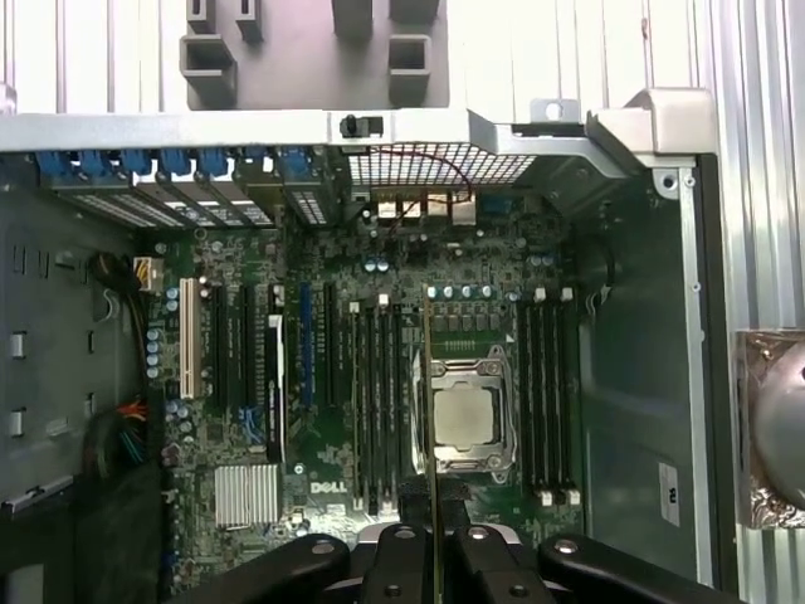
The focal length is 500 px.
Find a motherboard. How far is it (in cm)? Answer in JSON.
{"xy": [289, 355], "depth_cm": 30.5}
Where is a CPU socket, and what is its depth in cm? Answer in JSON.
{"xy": [473, 402], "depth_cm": 36.6}
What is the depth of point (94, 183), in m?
0.261
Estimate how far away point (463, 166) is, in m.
0.305
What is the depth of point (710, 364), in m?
0.229
